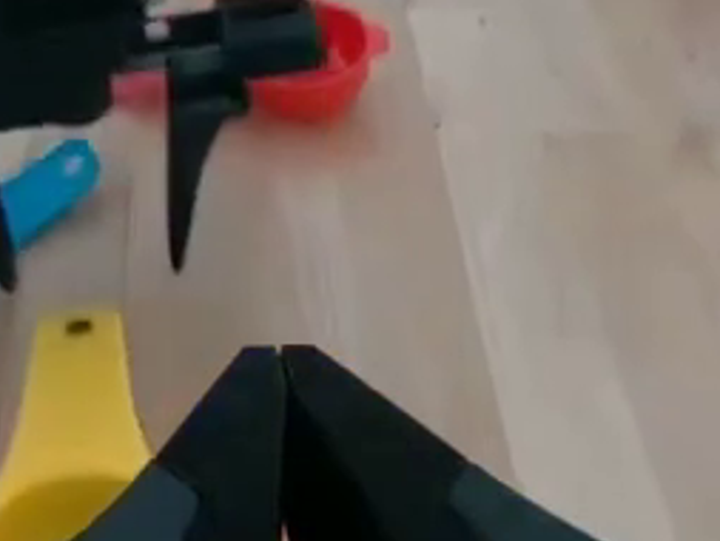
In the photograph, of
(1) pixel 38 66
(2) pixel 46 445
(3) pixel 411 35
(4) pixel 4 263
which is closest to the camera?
(1) pixel 38 66

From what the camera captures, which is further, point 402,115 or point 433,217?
point 402,115

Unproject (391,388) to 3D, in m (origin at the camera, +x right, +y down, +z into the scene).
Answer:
(0.010, 0.043, 0.352)

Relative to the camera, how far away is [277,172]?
0.413m

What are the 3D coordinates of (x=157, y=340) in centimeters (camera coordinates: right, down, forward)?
(-7.9, 2.7, 35.5)

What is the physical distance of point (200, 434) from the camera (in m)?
0.079

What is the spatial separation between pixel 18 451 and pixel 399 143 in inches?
9.29

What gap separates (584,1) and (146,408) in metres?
0.315

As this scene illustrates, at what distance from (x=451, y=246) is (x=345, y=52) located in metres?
0.109

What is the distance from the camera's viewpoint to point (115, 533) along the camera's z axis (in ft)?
0.202

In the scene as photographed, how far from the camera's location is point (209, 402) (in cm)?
8.8

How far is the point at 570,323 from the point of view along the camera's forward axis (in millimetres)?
377

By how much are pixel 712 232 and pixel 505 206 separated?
0.270 ft

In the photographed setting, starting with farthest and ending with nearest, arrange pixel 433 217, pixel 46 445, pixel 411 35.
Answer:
1. pixel 411 35
2. pixel 433 217
3. pixel 46 445

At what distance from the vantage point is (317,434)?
8.4 centimetres

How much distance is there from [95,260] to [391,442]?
1.035 ft

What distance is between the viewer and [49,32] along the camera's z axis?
225 millimetres

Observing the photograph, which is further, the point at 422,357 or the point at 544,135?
the point at 544,135

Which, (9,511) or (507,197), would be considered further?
(507,197)

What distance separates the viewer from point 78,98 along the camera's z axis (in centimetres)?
24.1

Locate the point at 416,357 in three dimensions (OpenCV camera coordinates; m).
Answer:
(0.019, 0.033, 0.362)

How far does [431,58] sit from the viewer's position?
46.5 cm

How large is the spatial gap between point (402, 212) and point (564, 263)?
0.068 m
